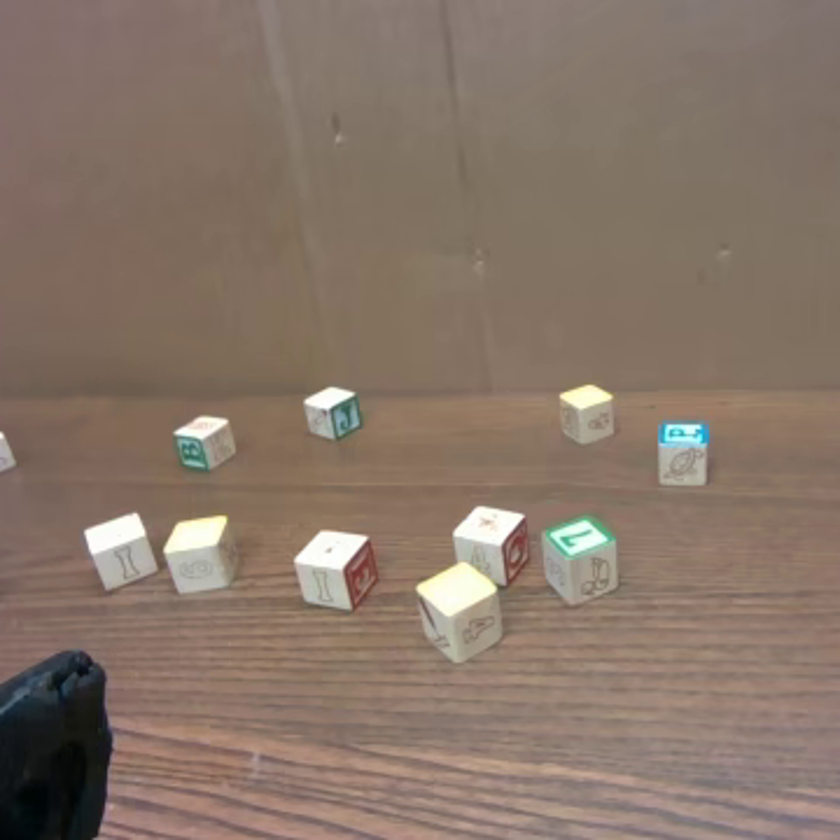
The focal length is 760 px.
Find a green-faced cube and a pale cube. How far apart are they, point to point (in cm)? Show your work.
Green-faced cube: at (579, 540), depth ~ 39.0 cm
Pale cube: at (453, 596), depth ~ 36.1 cm
Offset across the image ~ 6.7 cm
Depth offset = 39.0 - 36.1 = 2.9 cm
Distance = sqrt(offset across the image**2 + depth offset**2) = sqrt(6.7**2 + 2.9**2) = 7.3 cm
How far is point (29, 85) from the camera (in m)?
0.645
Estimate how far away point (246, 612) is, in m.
0.413
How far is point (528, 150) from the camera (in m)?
0.571
